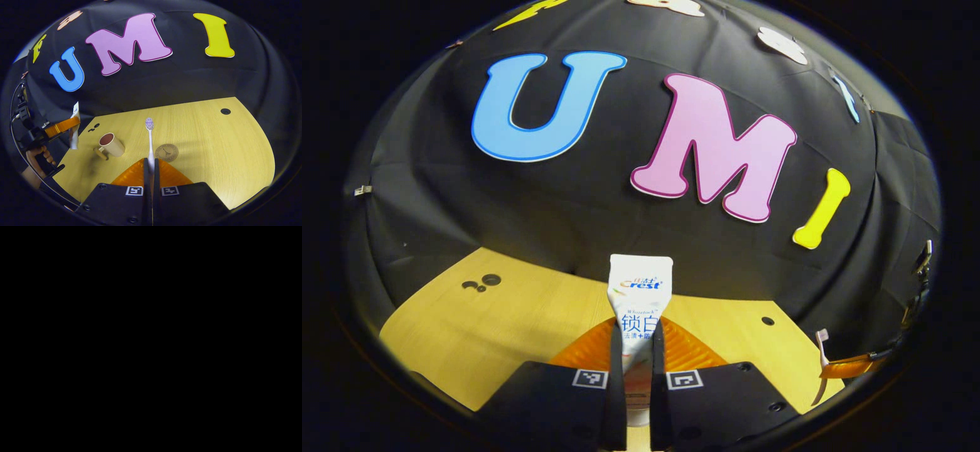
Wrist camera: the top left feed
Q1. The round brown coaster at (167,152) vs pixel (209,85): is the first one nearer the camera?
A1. yes

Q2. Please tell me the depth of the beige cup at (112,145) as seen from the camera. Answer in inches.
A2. 14.1

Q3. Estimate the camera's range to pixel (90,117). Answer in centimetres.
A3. 82.3

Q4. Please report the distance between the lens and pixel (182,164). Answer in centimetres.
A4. 28.9

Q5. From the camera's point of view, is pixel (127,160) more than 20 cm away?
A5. yes

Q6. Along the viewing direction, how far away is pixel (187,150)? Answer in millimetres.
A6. 332

